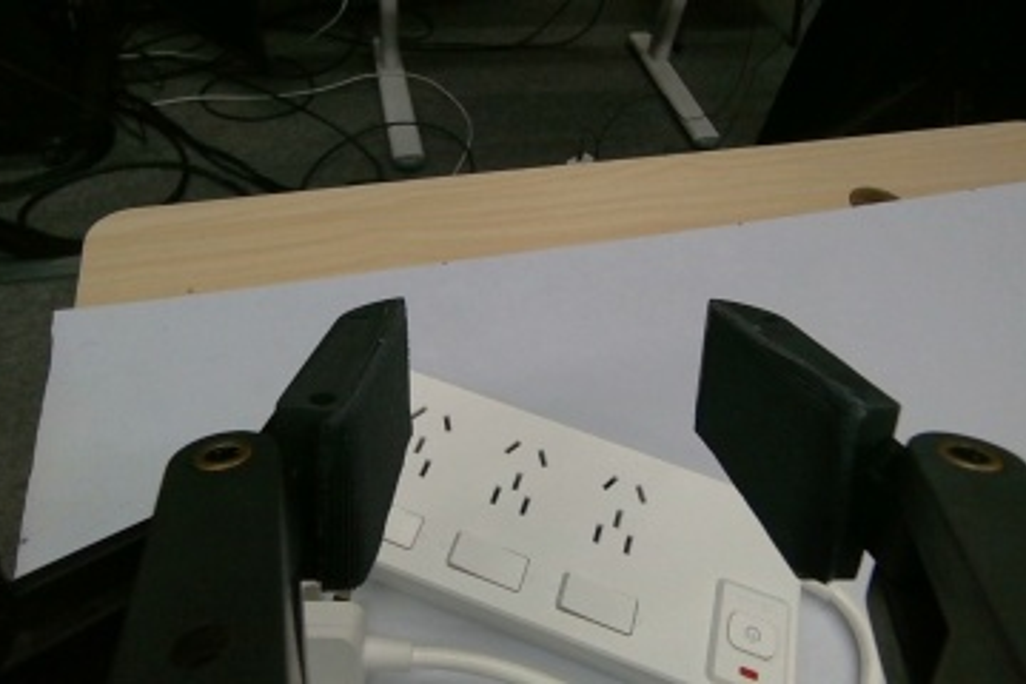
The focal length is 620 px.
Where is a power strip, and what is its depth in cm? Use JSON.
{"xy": [560, 537], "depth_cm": 24.4}
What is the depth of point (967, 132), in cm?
53.4
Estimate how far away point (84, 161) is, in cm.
122.0
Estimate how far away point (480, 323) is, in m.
0.333
